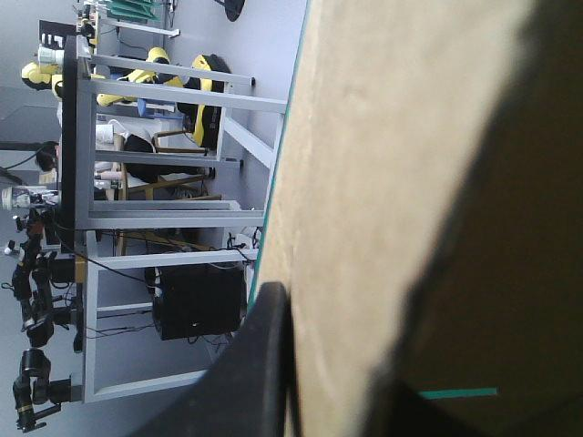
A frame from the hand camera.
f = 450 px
Please identify which of pixel (264, 52) and pixel (97, 416) is nearest the camera.
[a] pixel (264, 52) [b] pixel (97, 416)
=> b
Please identify which of pixel (178, 306) and pixel (42, 242) is nearest the camera.
[a] pixel (178, 306) [b] pixel (42, 242)
=> b
Please identify which of pixel (133, 89) and pixel (199, 357) is nearest the camera.
[a] pixel (133, 89) [b] pixel (199, 357)
=> a
What's the camera depth reading for pixel (49, 199)?
[a] 311 cm [b] 178 cm [c] 58 cm [d] 101 cm
=> b
Between pixel (42, 242) and pixel (49, 199), how far is it?
[a] 12 cm [b] 25 cm [c] 6 cm
=> b
In three-dimensional space, how far apart are pixel (199, 357) and pixel (133, 89)?
[a] 157 cm [b] 301 cm
=> a
